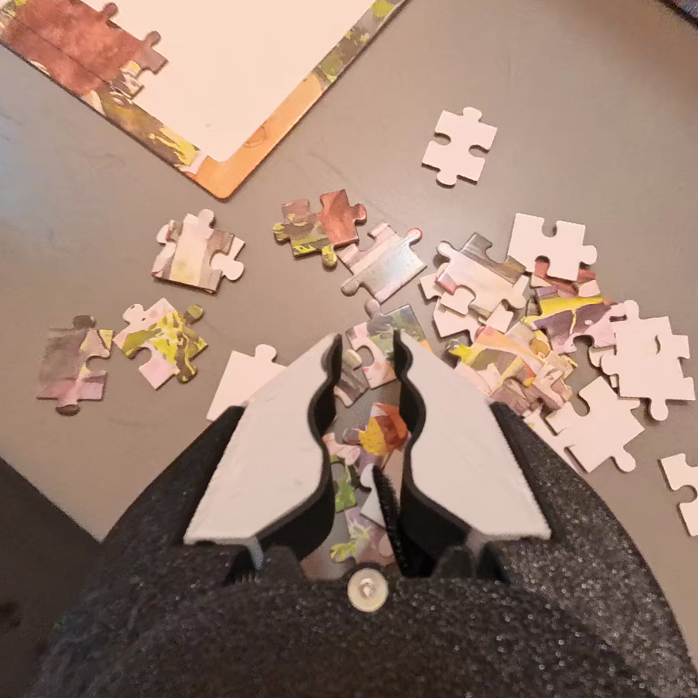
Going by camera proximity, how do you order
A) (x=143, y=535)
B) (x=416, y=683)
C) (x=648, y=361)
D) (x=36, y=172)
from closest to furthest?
(x=416, y=683)
(x=143, y=535)
(x=648, y=361)
(x=36, y=172)

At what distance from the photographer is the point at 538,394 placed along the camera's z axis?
150 mm

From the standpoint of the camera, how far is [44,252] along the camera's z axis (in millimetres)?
190

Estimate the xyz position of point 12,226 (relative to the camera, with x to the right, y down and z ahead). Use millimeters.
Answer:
(-171, -61, 195)

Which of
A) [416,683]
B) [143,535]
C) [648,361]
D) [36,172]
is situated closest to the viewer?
[416,683]

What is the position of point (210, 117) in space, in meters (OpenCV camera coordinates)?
(-0.074, -0.125, 0.203)

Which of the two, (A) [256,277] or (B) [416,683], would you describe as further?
(A) [256,277]

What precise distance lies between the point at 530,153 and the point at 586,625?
0.210m

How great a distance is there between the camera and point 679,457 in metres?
0.141

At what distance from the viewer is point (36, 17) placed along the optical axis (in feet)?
0.740

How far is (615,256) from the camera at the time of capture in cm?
16.7

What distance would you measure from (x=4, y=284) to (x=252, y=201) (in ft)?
0.425

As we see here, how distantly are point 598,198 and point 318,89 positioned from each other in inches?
6.39

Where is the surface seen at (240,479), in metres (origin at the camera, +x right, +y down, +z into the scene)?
(-0.023, 0.028, 0.073)

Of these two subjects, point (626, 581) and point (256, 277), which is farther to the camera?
point (256, 277)

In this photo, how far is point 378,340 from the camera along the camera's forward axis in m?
0.166

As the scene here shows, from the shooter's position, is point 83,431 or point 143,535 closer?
point 143,535

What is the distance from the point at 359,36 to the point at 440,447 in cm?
23.8

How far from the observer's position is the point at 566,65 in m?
0.195

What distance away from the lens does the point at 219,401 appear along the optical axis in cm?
16.5

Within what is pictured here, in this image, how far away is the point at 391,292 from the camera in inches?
6.74

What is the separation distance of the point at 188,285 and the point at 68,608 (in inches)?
5.57

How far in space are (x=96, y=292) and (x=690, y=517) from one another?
29.7cm
